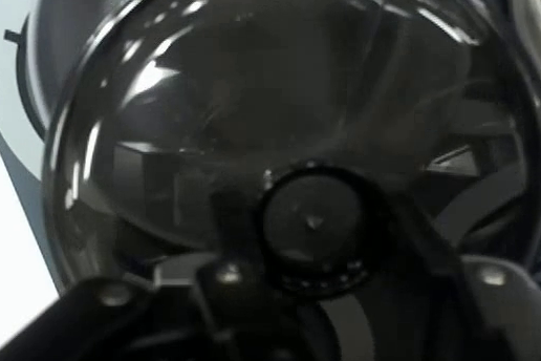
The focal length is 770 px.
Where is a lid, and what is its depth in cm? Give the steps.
Position in the image: (302, 92)
Endpoints: (57, 113), (540, 113)
Size in pixels = 540 − 57 = 483 px
Real size ≈ 10.8 cm
Depth = focal length × real size ÷ size in pixels = 770 × 10.8 ÷ 483 = 17.2 cm
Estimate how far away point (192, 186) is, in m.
0.171
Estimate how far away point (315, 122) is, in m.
0.168
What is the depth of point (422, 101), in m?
0.169
